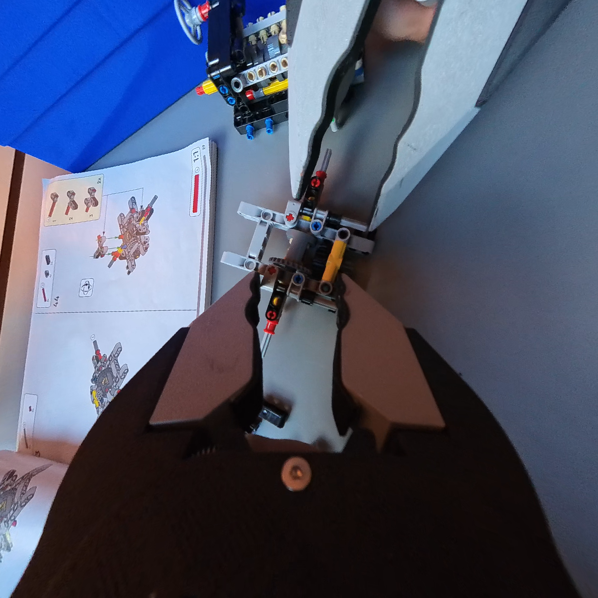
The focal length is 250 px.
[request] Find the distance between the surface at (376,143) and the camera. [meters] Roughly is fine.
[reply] Around 0.16 meters.
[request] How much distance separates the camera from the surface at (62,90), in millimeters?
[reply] Around 181 millimeters.
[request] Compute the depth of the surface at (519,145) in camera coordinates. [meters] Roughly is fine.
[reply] Around 0.14 meters.
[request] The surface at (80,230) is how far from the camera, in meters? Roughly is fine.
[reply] Around 0.23 meters.
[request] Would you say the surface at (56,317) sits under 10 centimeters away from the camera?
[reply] No.
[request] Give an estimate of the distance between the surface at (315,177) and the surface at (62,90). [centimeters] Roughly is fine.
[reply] Around 20 centimeters.
